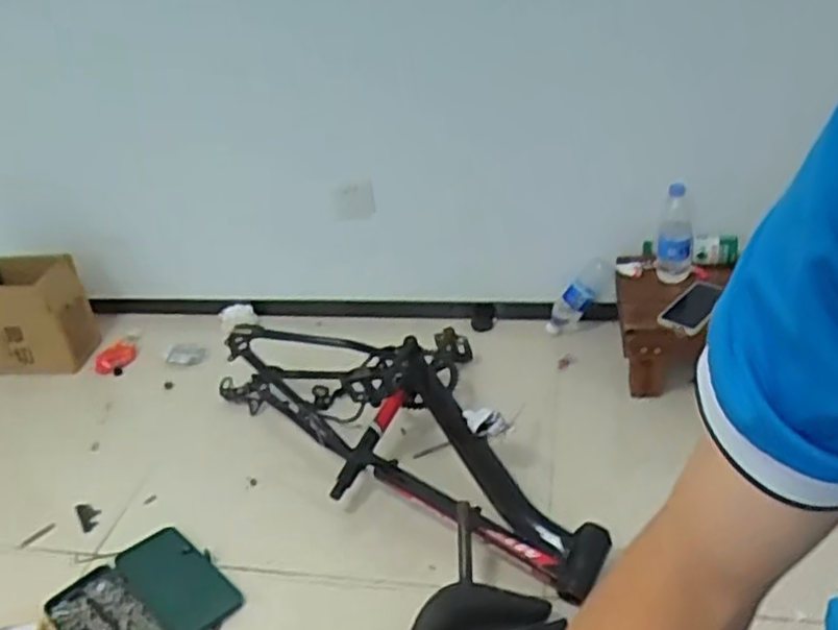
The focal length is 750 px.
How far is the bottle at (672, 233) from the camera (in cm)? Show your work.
Opposite edges: (678, 182), (672, 284)
Physical span ≈ 20.6 cm
Span in the image = sqrt((678 - 672)^2 + (284 - 182)^2) = 102 px
Depth = focal length * physical span / span in the image = 750 * 20.6 / 102 = 151.5 cm
